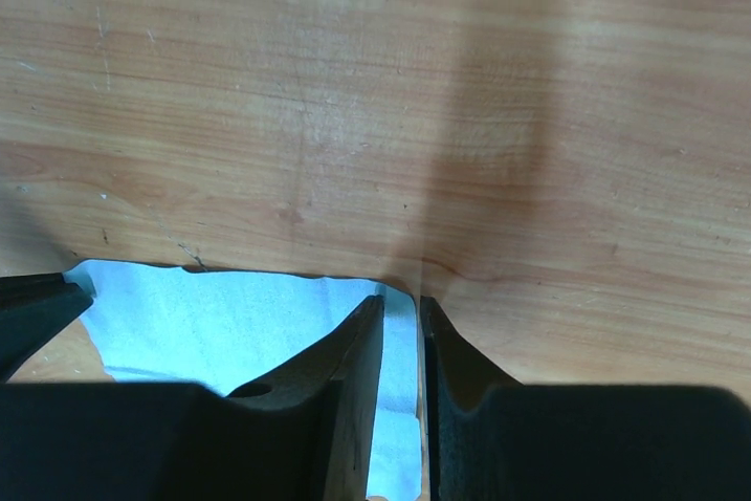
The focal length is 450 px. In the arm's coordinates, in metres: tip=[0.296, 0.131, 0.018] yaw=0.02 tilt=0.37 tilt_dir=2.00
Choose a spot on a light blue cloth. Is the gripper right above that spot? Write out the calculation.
Light blue cloth: at (207, 327)
Spot straight below the gripper: (401, 301)
Offset right in the picture: about -0.076 m
Offset up in the picture: about -0.022 m
Picture right, in the arm's axes = (cos(yaw), sin(yaw)) = (cos(0.02), sin(0.02)) = (1.000, 0.020)
Picture up, in the arm's axes = (-sin(yaw), cos(yaw)) = (-0.020, 1.000)
Move = offset right * picture right + offset up * picture up = -0.076 * (1.000, 0.020) + (-0.022) * (-0.020, 1.000) = (-0.076, -0.024) m
New position = tip + move = (0.296, 0.131) + (-0.076, -0.024) = (0.220, 0.107) m
Length of the move = sqrt((-0.076)^2 + (-0.024)^2) = 0.080 m
Lined up (within 0.02 m)? 0.080 >= 0.02, so no
